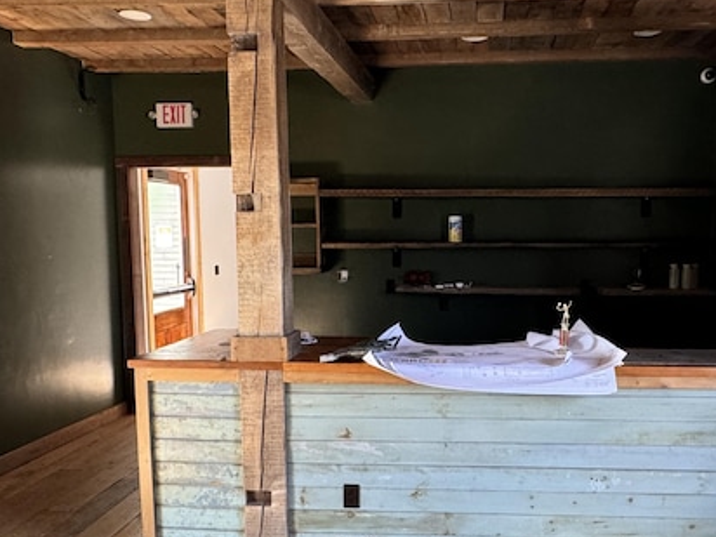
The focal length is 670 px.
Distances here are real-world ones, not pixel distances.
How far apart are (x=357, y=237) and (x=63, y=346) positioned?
212 cm

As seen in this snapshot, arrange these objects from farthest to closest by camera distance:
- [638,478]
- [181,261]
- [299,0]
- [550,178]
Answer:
[181,261]
[550,178]
[299,0]
[638,478]

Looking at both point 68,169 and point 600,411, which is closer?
point 600,411

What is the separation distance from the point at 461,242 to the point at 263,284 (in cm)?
224

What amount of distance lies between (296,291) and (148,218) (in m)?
1.38

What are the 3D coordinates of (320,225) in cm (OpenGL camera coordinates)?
(-25, 30, -487)

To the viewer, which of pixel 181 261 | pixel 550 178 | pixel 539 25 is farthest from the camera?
pixel 181 261

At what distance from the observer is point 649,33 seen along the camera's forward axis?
387 centimetres

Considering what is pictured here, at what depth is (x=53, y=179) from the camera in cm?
464

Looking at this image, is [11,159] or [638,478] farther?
[11,159]

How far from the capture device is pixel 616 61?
4.56 m

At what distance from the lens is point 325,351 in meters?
2.88

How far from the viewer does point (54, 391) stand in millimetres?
4614

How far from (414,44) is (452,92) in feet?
1.87

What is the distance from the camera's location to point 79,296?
193 inches

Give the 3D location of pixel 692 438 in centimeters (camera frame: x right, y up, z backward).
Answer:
(129, -66, -243)

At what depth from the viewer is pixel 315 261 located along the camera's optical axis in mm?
4896

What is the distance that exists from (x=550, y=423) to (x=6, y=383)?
3.26 metres

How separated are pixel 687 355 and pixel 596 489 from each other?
2.20ft

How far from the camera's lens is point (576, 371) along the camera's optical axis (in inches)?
97.2

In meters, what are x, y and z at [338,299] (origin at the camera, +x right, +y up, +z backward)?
(-0.14, -0.24, -5.00)

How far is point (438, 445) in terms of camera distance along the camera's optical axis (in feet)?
8.58

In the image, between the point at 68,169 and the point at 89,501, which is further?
the point at 68,169
